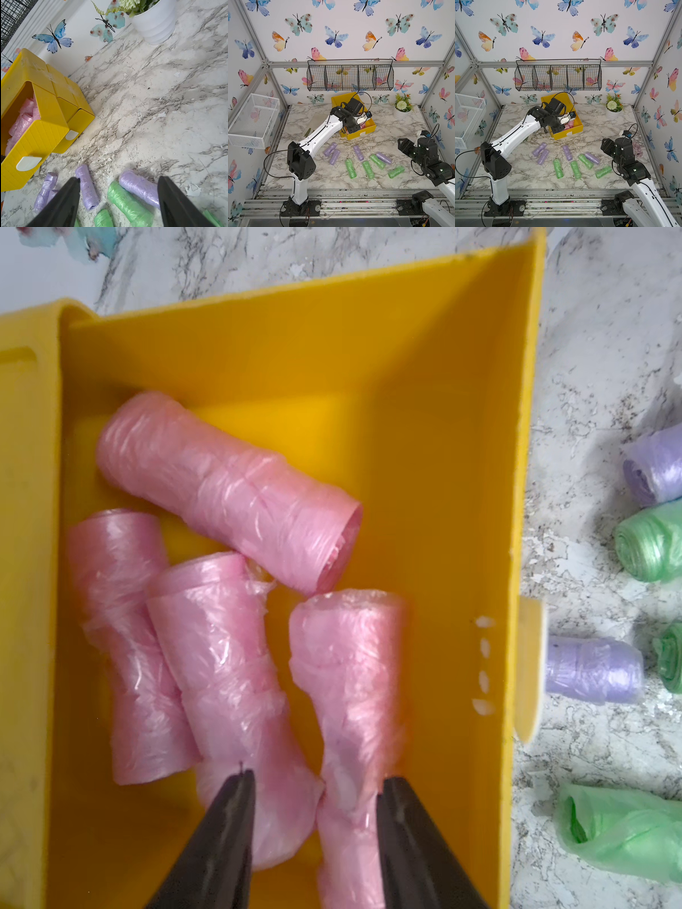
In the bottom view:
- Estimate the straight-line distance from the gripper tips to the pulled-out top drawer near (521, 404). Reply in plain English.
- The gap from the gripper tips to the pulled-out top drawer near (521, 404) is around 96mm.
